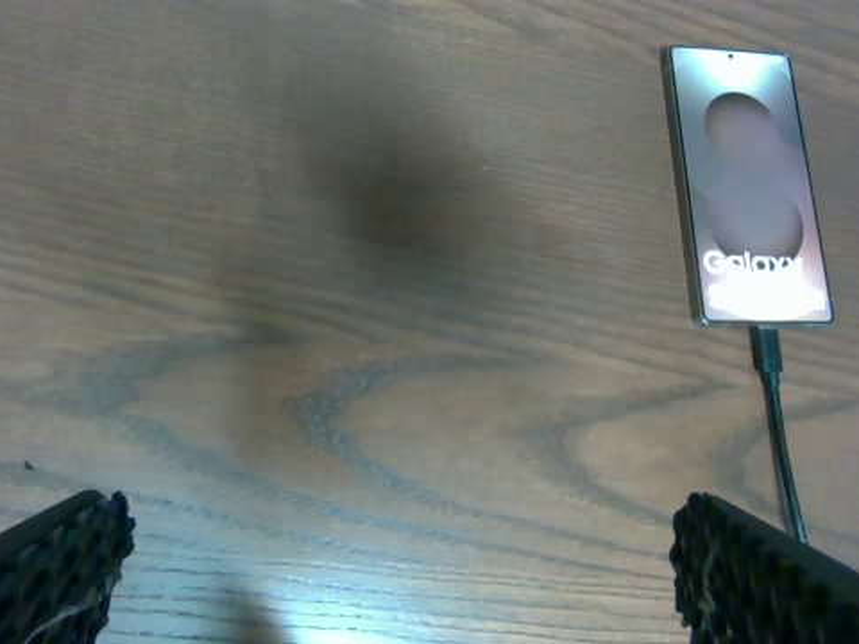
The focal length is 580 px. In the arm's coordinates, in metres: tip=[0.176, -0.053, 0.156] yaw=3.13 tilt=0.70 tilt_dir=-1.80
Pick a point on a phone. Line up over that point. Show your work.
Phone: pixel (748, 220)
Where the gripper would land: (332, 483)
Error right in the picture: about 0.216 m
Error up in the picture: about 0.135 m
Picture right, in the arm's axes = (cos(yaw), sin(yaw)) = (cos(3.13), sin(3.13)) = (-1.000, 0.012)
Picture up, in the arm's axes = (-sin(yaw), cos(yaw)) = (-0.012, -1.000)
Move = error right * picture right + error up * picture up = 0.216 * (-1.000, 0.012) + 0.135 * (-0.012, -1.000) = (-0.218, -0.132) m
Target = tip + move = (0.176, -0.053) + (-0.218, -0.132) = (-0.042, -0.185) m
Length of the move = sqrt((-0.218)^2 + (-0.132)^2) = 0.255 m
Lined up to begin with (within 0.02 m)? 0.255 >= 0.02, so no
